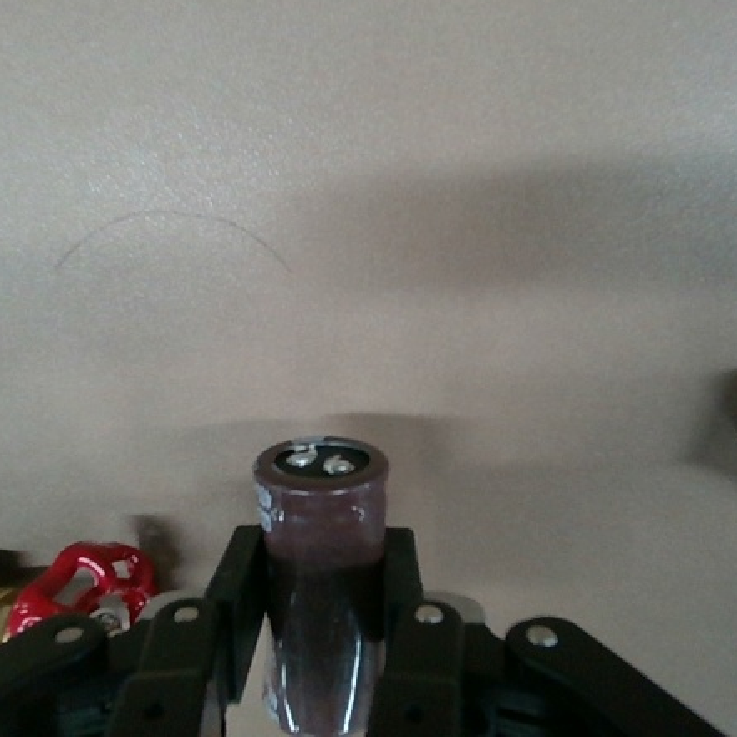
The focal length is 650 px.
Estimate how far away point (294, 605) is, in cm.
13.8
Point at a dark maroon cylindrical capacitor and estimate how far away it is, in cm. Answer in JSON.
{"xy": [321, 487], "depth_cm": 13.2}
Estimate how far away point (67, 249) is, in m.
0.175
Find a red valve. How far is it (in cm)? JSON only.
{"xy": [121, 570], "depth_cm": 17.7}
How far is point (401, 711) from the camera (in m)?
0.086
